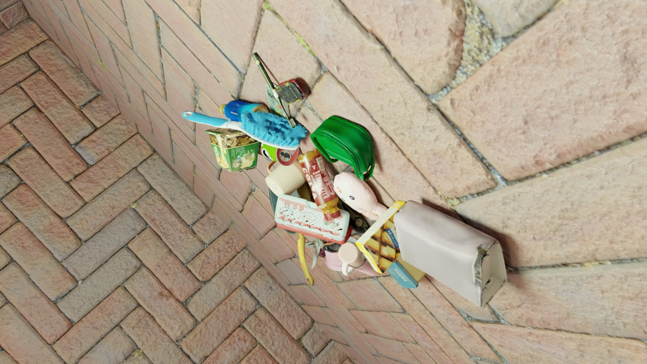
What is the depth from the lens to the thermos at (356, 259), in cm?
123.9
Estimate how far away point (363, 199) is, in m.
1.06
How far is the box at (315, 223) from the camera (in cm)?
121.4
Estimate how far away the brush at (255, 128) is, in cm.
113.1
